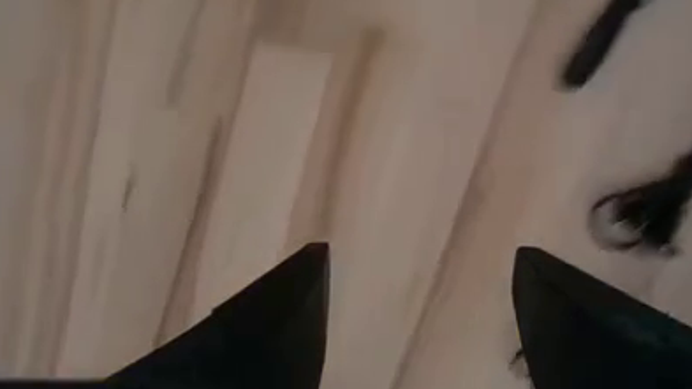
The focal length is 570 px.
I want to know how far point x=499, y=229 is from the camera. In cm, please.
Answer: Depth: 33.9 cm.
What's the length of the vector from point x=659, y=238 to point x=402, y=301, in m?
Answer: Looks like 0.161 m.
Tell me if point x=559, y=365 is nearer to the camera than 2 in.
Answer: No.
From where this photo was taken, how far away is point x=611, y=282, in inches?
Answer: 13.8 in from the camera.
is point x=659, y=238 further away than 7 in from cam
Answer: Yes.
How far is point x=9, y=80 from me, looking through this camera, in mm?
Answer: Depth: 308 mm.
